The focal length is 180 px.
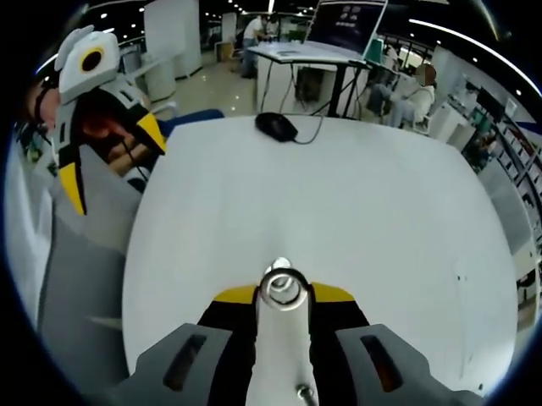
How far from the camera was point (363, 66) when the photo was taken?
320 millimetres

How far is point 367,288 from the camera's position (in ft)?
0.66

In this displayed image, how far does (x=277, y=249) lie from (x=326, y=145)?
0.25 m

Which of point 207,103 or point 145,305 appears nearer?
point 145,305

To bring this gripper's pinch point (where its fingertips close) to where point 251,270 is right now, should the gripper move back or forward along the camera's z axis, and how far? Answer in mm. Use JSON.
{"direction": "forward", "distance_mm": 88}

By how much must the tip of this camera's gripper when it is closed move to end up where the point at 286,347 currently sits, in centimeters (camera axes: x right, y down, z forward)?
(0.6, 10.1, 3.5)

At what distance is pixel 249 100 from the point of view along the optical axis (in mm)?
2168

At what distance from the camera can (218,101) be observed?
216.6 centimetres

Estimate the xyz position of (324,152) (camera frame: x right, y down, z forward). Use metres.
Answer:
(0.096, -0.109, 0.348)

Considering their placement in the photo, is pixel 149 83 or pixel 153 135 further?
pixel 149 83

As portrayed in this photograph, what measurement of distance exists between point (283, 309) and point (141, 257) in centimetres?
22.7

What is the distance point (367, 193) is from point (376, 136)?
9.12 inches

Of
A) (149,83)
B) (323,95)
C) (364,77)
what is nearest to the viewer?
(364,77)

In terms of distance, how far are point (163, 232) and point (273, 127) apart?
11.41 inches

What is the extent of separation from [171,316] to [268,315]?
0.13 metres

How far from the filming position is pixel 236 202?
0.885 feet

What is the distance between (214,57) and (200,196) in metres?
5.55

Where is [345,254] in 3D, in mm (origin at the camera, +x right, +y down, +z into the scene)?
(93, 67, 230)

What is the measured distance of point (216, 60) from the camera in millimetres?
3613

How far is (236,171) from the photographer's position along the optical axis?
307 millimetres

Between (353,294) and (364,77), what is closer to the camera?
(353,294)

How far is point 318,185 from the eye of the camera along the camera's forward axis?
297 mm

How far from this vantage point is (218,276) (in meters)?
0.21

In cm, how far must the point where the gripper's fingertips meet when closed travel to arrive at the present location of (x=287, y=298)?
8.5

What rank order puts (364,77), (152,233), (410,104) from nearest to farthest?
(152,233) < (410,104) < (364,77)

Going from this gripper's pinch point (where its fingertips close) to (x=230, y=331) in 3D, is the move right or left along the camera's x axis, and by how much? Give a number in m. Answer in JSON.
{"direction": "left", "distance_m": 0.023}

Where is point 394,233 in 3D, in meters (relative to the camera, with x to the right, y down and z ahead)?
(0.192, 0.046, 0.249)
